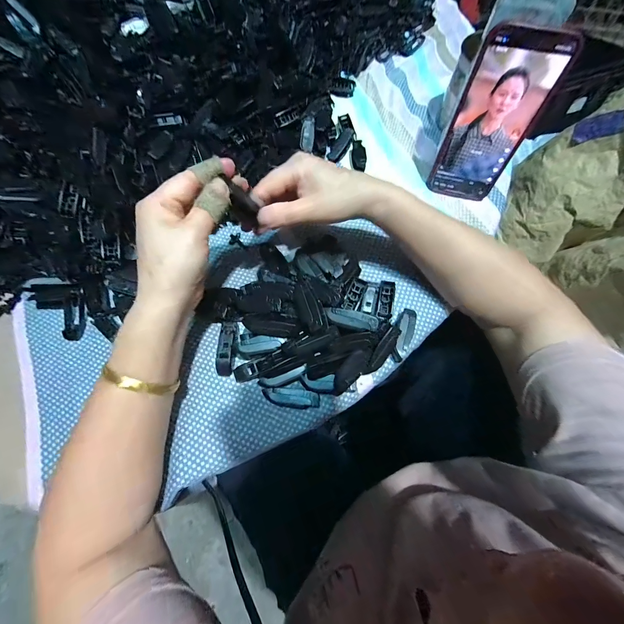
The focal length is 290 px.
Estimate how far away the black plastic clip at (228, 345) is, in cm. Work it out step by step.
Edges: (230, 321), (223, 377)
Physical size parallel to the image plane ≈ 5.8 cm
Size in pixels = √((230 - 223)² + (377 - 321)²) = 56 px
Depth = focal length × physical size / size in pixels = 290 × 5.8 / 56 = 30.0 cm
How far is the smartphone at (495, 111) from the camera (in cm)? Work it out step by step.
Edges: (544, 27), (436, 193)
Physical size parallel to the image plane ≈ 20.8 cm
Size in pixels = √((544 - 436)² + (193 - 27)²) = 198 px
Depth = focal length × physical size / size in pixels = 290 × 20.8 / 198 = 30.5 cm
